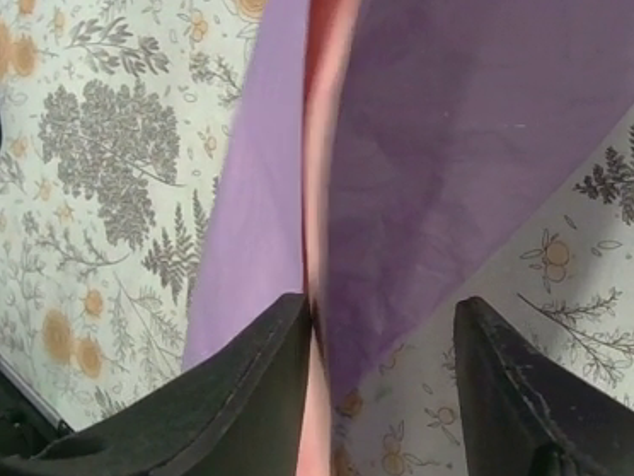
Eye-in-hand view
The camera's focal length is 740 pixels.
The Euclidean distance from the surface at <57, 24> to the surface at <595, 263> measures 40 cm.
The surface at <179, 2> has a depth from the camera of 43 cm.
The depth of the surface at <57, 24> is 52 cm.
Along the camera's viewing axis, the surface at <520, 253> is 30 cm out.
Of the surface at <595, 263> and the surface at <70, 270>, the more remote from the camera is the surface at <70, 270>.
In camera coordinates, the surface at <43, 186> has a depth of 54 cm.
The surface at <559, 451> has a depth from the camera of 7 cm.
